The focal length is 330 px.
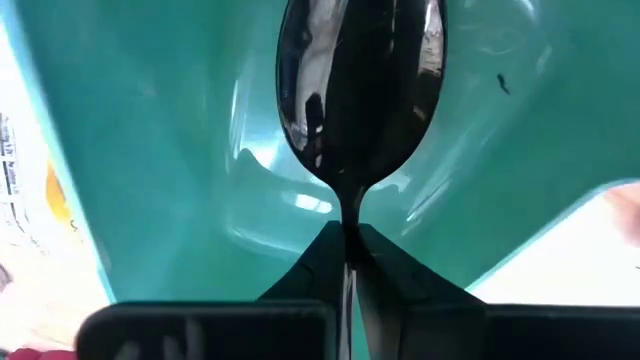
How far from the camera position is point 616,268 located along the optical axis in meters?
0.146

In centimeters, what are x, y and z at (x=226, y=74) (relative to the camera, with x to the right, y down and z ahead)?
(-3.1, -3.6, 10.8)

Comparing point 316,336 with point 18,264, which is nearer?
point 316,336

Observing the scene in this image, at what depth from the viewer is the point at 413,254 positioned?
0.429 ft

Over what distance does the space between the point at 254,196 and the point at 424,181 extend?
7.0 centimetres

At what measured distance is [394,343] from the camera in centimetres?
6.4

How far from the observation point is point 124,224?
0.278 feet

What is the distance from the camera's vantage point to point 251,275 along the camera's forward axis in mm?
140

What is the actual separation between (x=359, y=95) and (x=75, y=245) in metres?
0.190

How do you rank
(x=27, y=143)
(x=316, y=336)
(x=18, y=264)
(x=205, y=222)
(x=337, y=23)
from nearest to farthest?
(x=316, y=336)
(x=337, y=23)
(x=27, y=143)
(x=205, y=222)
(x=18, y=264)

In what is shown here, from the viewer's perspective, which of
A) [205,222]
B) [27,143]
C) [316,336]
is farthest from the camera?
[205,222]

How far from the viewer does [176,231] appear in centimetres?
11.0

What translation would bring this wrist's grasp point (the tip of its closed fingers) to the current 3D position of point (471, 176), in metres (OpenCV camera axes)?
(0.041, -0.020, 0.002)

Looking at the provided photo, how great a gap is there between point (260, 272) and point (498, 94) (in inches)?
4.49

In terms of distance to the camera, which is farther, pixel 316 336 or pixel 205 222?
pixel 205 222

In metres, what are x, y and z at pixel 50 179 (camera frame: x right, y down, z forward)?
(-0.092, -0.001, 0.110)

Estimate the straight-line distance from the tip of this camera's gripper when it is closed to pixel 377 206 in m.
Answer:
0.030

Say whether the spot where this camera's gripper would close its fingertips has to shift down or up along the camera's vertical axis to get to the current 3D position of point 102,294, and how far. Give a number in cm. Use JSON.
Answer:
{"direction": "down", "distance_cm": 5.6}

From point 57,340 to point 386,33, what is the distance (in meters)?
0.335

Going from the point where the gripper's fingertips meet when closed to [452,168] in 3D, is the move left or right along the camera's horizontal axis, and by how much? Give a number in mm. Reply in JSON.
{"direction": "right", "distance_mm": 37}

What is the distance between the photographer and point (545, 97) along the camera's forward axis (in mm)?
93

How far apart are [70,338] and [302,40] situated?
12.03 inches

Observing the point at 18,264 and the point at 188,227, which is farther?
the point at 18,264

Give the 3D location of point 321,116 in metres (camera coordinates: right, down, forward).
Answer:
(0.000, -0.018, 0.088)

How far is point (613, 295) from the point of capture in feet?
0.514

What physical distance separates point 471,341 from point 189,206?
102 millimetres

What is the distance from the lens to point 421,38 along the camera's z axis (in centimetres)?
8.0
